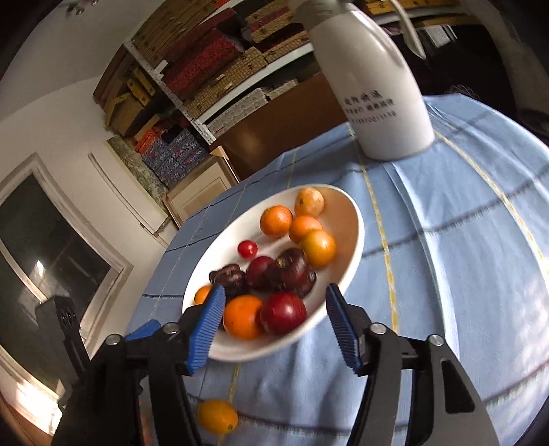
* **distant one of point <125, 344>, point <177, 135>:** Point <177, 135>.
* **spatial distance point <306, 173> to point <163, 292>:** 41.6 centimetres.
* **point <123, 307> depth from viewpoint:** 100.3 centimetres.
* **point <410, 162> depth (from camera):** 24.8 centimetres.
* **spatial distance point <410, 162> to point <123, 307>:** 147.9 centimetres.
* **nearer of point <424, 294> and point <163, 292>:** Point <424, 294>.
